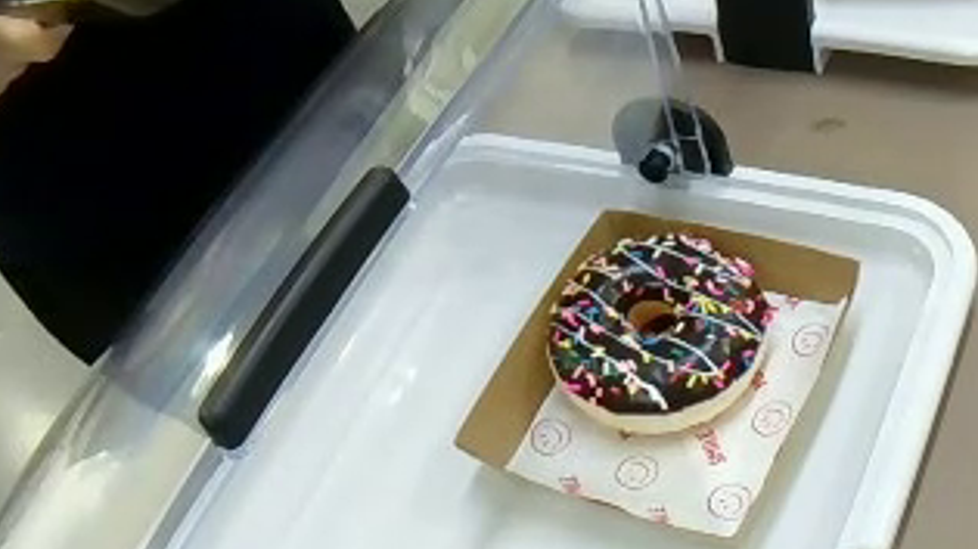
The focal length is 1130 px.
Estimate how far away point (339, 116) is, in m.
0.380
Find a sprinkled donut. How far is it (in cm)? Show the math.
Position in the image: (659, 324)
Edges: (567, 288), (745, 377)
Span in the image = √((745 − 567)² + (377 − 288)²) = 199 px
Actual span ≈ 8.8 cm
Distance from the camera = focal length × actual span ÷ span in the image = 1130 × 8.8 ÷ 199 = 50.0 cm
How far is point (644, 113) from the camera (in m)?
0.506
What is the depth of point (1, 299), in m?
2.047
